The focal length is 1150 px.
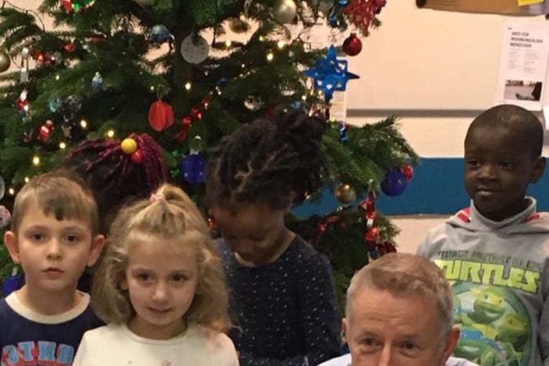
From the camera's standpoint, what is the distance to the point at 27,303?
6.98ft

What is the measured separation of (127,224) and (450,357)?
28.4 inches

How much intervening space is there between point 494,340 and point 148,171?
0.92 m

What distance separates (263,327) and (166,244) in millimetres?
576

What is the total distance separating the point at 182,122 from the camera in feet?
9.45

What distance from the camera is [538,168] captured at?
115 inches

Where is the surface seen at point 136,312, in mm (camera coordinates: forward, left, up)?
(2069, 249, -235)

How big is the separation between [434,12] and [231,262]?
2707 mm

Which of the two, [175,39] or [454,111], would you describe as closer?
[175,39]

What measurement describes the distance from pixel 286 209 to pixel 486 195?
0.54 metres

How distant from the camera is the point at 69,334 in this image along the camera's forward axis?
2.11 meters

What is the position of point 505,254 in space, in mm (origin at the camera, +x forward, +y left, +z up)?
(2822, -557, -175)

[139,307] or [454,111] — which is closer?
[139,307]

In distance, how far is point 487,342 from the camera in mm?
2773

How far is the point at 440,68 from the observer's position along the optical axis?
501cm

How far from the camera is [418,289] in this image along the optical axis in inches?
80.2

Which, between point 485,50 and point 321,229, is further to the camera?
point 485,50

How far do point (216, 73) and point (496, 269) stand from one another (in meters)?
0.89

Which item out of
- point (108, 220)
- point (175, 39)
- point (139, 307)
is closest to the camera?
point (139, 307)

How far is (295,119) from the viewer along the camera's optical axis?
271cm

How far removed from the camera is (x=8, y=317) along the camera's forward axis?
2.09 metres

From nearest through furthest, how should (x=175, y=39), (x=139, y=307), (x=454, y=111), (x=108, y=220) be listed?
(x=139, y=307) → (x=108, y=220) → (x=175, y=39) → (x=454, y=111)

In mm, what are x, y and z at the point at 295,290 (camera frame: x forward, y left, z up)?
(2523, -45, -236)
